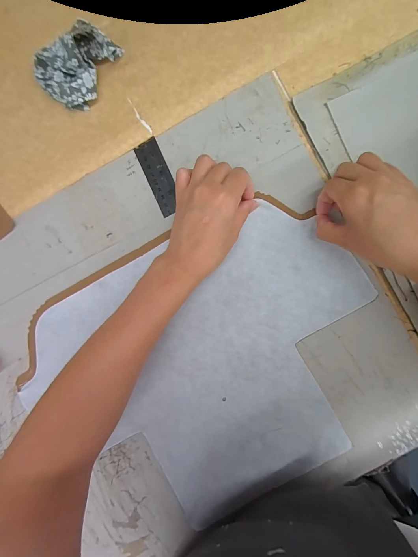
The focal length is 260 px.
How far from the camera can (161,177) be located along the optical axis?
308 millimetres

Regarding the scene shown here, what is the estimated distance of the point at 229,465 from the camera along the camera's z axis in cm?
30.2

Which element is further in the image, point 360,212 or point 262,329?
point 262,329

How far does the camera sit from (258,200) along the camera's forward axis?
30.1 centimetres

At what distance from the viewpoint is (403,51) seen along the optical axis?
0.974 ft

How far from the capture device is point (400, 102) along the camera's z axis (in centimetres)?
29.7

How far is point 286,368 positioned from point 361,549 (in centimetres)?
14.9

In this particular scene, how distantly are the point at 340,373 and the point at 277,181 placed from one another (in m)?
0.236

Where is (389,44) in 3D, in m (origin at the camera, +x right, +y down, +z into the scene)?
(0.209, -0.271, 0.299)

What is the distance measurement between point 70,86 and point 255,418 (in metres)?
0.424

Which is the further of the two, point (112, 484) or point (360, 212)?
point (112, 484)

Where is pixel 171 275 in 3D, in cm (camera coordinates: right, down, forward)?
(-3.5, -0.2, 24.2)

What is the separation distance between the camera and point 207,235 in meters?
0.241

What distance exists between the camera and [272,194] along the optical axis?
0.306 metres

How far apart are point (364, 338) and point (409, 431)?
115 millimetres

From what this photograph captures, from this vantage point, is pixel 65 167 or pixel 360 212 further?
pixel 65 167

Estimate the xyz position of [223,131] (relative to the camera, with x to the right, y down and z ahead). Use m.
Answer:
(0.018, -0.174, 0.306)

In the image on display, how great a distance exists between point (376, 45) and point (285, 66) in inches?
4.25

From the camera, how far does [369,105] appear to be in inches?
11.70

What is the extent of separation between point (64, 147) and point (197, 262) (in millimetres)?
220

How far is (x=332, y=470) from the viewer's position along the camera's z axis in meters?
0.295
